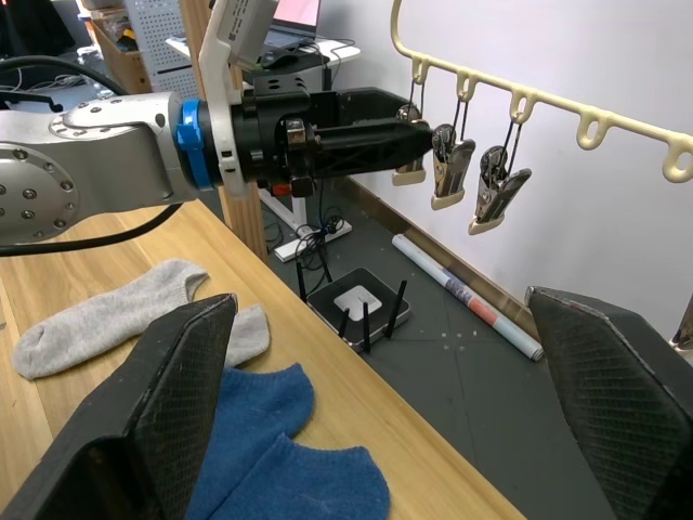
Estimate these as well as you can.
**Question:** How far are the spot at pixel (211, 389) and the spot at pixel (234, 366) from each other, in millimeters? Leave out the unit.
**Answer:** 326

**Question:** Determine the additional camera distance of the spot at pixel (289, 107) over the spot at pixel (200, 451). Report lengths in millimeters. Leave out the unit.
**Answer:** 152

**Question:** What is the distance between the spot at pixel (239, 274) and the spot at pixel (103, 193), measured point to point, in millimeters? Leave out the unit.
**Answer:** 267

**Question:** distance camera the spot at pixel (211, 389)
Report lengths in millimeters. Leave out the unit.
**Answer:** 86

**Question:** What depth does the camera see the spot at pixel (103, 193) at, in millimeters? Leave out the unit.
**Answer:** 223

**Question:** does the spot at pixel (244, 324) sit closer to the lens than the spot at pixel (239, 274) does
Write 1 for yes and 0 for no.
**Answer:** 1

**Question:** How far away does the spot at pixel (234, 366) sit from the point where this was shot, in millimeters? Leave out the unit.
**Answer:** 393

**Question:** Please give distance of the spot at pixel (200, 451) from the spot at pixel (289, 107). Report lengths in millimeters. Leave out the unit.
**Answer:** 193

